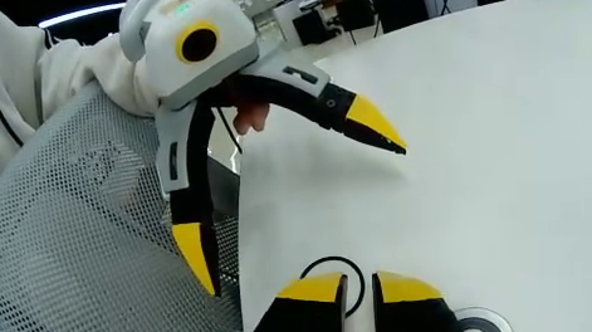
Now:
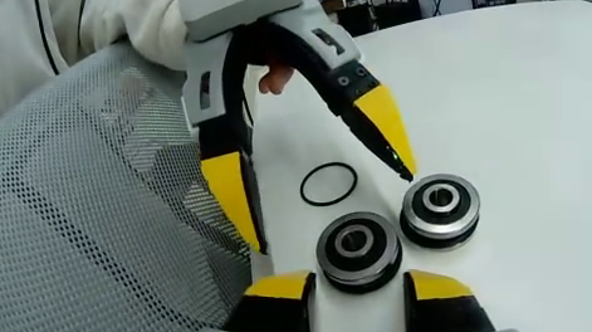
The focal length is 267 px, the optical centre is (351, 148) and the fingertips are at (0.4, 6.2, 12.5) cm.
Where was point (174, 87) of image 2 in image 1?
[150, 130]
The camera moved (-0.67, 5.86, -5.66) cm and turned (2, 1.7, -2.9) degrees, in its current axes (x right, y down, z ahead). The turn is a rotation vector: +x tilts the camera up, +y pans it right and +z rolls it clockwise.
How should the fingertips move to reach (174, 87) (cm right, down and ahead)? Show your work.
Match in image 1: (150, 130)
Lens distortion: too large to triangulate
Depth ≈ 23.9 cm
Right of the camera ≈ -19.3 cm
Down from the camera ≈ -6.6 cm
From the fingertips = (right, down, depth) - fingertips = (-19.3, -6.6, 23.9) - (0.4, 6.2, 12.5) = (-19.7, -12.8, 11.4) cm
Between the fingers? no
